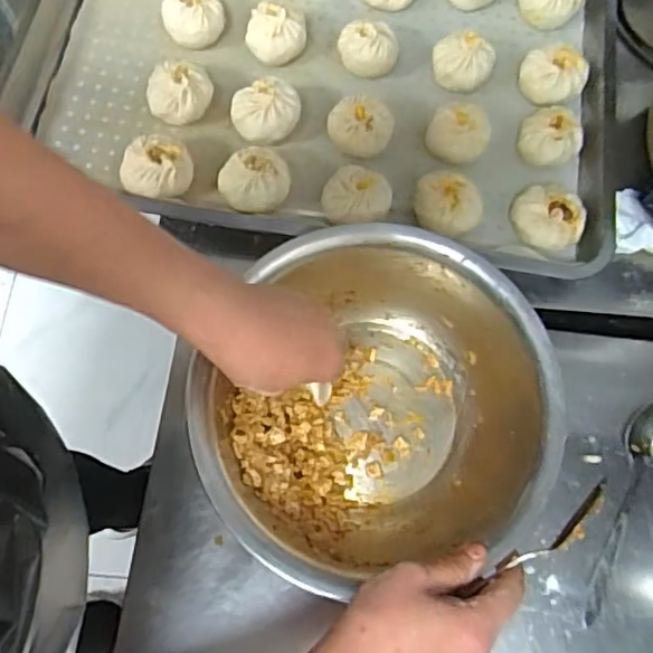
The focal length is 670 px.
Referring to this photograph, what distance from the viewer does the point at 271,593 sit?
0.533 meters

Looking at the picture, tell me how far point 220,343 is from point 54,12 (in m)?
0.539

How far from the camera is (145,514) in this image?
551 millimetres

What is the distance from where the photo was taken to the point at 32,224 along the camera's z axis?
348 mm

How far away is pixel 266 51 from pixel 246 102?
0.245ft

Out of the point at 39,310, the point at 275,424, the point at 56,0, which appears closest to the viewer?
the point at 275,424

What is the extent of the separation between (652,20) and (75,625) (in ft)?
2.917

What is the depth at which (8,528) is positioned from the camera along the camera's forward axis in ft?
1.390

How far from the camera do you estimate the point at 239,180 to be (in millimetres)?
593

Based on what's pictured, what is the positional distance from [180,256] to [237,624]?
0.306m

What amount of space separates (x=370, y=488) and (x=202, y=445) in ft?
0.508

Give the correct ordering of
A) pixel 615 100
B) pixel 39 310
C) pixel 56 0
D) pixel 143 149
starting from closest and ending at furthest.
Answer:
pixel 143 149 → pixel 56 0 → pixel 615 100 → pixel 39 310

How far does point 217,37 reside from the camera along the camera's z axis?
0.677m

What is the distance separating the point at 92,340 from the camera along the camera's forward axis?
1.395m

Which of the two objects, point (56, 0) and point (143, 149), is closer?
point (143, 149)

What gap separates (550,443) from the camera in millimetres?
488

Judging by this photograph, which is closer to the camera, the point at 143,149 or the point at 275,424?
the point at 275,424

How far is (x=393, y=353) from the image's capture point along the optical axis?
59.5 centimetres

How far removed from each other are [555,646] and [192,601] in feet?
0.929

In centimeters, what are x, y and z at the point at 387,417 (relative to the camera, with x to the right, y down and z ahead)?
(5.2, 7.7, 57.5)

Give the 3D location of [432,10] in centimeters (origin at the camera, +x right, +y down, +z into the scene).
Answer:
(11.5, -34.3, 70.2)

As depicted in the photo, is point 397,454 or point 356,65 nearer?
point 397,454

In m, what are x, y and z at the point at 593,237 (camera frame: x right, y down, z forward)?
(0.245, -0.082, 0.609)
